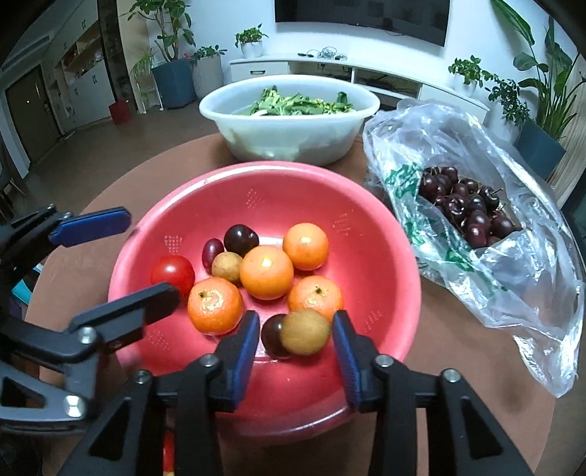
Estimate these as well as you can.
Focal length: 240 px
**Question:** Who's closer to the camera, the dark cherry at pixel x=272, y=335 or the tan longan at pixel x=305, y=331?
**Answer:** tan longan

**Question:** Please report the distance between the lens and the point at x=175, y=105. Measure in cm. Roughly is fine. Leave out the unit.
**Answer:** 190

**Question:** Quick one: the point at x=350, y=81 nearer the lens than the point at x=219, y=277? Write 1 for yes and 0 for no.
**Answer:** 0

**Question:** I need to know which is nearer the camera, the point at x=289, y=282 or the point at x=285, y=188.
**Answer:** point at x=289, y=282

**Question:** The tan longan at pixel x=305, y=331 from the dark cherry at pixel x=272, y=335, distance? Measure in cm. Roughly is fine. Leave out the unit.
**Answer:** 3

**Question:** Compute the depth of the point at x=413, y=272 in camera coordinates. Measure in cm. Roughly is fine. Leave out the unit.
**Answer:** 12

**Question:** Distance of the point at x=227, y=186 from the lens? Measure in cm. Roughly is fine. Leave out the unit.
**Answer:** 19

